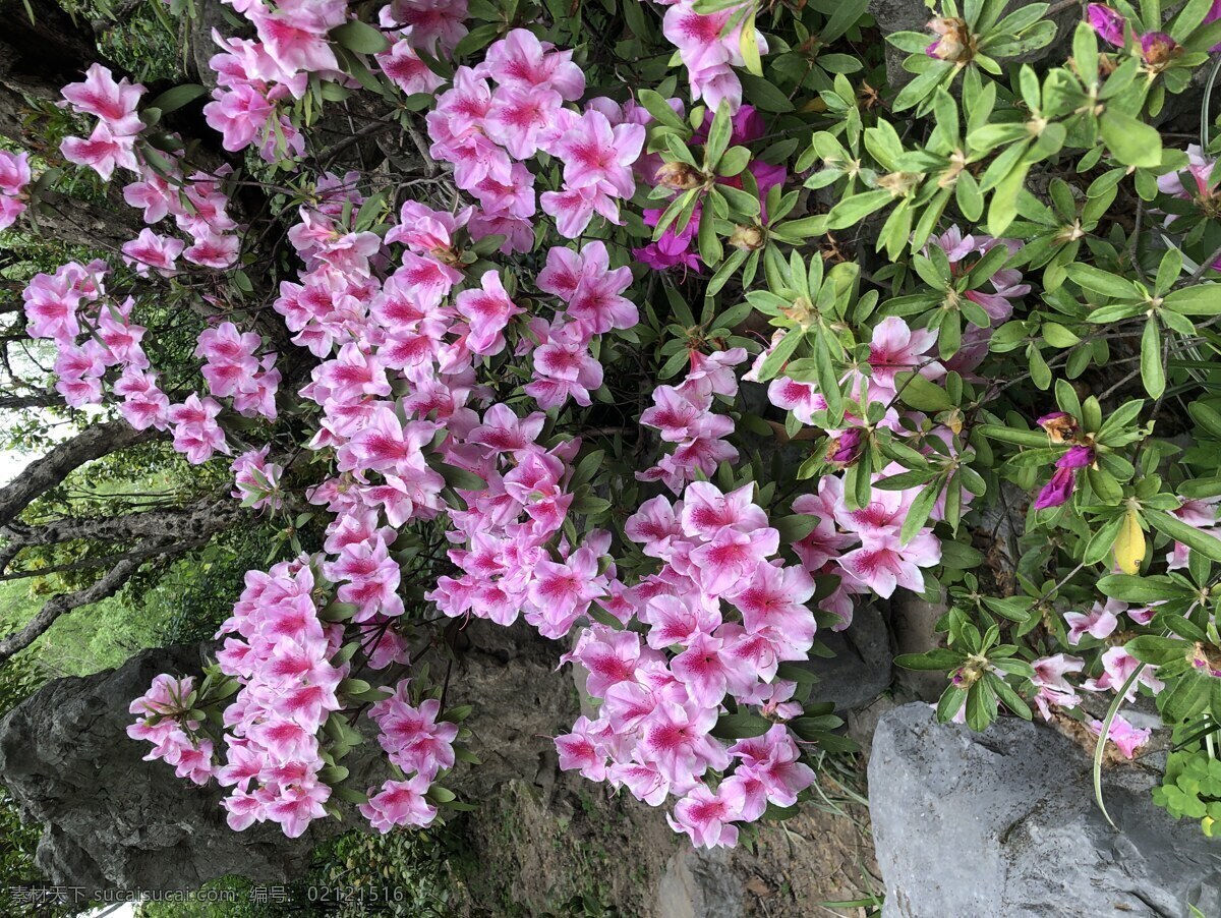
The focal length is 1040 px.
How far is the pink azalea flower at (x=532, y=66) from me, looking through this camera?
around 68.1 cm

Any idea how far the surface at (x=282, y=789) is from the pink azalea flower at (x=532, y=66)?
around 64.1 cm

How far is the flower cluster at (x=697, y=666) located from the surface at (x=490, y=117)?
around 39.6 cm

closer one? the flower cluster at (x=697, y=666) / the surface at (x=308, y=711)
the flower cluster at (x=697, y=666)

